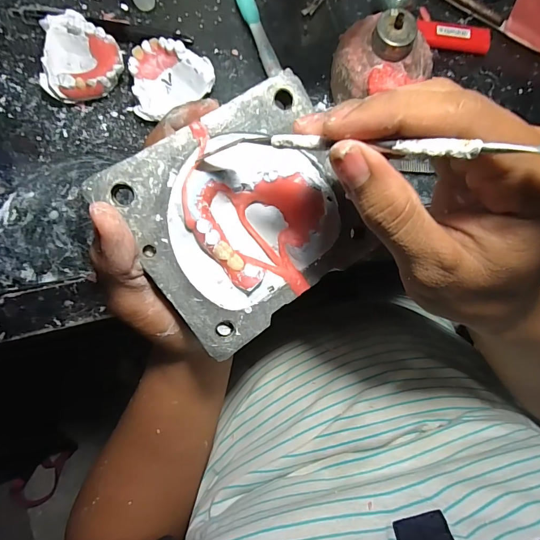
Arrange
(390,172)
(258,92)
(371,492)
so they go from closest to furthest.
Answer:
1. (390,172)
2. (258,92)
3. (371,492)

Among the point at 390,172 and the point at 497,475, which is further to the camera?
the point at 497,475

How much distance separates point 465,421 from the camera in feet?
0.832

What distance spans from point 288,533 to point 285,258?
0.542 feet

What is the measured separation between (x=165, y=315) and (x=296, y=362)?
0.460 feet

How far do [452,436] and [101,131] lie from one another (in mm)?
358

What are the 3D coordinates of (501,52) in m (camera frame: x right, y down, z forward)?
(0.213, -0.198, 0.313)

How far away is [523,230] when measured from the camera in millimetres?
129

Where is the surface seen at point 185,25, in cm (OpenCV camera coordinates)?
(-6.9, -20.9, 32.6)

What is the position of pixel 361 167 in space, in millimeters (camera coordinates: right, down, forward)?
(36, -39, 136)

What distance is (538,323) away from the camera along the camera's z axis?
0.185m

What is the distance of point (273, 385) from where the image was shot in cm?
30.7

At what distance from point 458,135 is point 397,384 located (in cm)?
21.5

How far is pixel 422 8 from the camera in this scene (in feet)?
1.048

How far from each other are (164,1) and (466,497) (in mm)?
440

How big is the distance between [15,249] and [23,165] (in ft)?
0.221

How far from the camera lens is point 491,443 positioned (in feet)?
0.761

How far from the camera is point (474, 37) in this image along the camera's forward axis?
30.5 cm

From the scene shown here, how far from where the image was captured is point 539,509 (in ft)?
0.587

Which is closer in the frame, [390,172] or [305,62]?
[390,172]

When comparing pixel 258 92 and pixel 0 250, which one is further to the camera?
pixel 0 250

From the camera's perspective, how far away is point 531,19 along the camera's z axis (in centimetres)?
30.2

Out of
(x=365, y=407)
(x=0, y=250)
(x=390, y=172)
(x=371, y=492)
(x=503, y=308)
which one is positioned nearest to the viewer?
(x=390, y=172)
